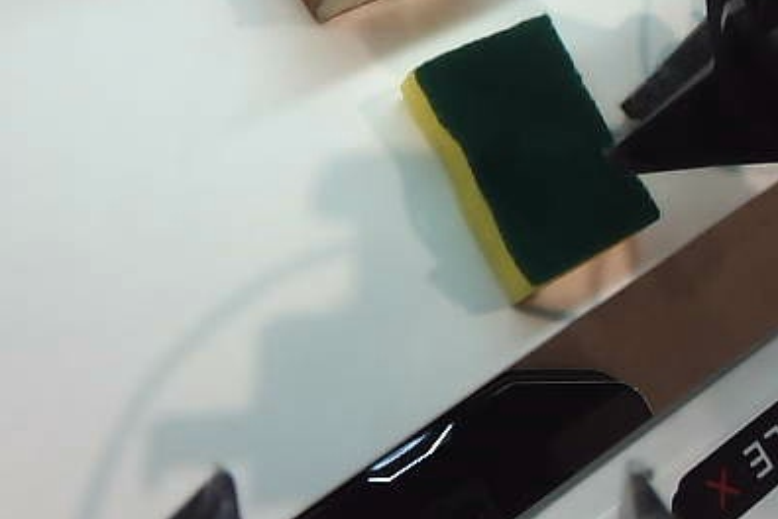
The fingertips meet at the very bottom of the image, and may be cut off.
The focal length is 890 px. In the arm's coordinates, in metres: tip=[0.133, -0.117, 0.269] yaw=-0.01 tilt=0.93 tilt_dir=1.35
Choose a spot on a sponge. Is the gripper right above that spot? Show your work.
Sponge: at (505, 109)
Spot straight below the gripper: (288, 517)
Gap right in the picture ≈ 0.067 m
Gap up in the picture ≈ 0.157 m
Picture right, in the arm's axes = (cos(yaw), sin(yaw)) = (cos(-0.01), sin(-0.01)) = (1.000, -0.010)
Picture up, in the arm's axes = (-sin(yaw), cos(yaw)) = (0.010, 1.000)
Move = gap right × picture right + gap up × picture up = 0.067 × (1.000, -0.010) + 0.157 × (0.010, 1.000) = (0.069, 0.156) m
New position = tip + move = (0.133, -0.117) + (0.069, 0.156) = (0.202, 0.039) m
Distance to move = √(0.069² + 0.156²) = 0.171 m
Lined up (within 0.02 m)? 0.171 ≥ 0.02, so no
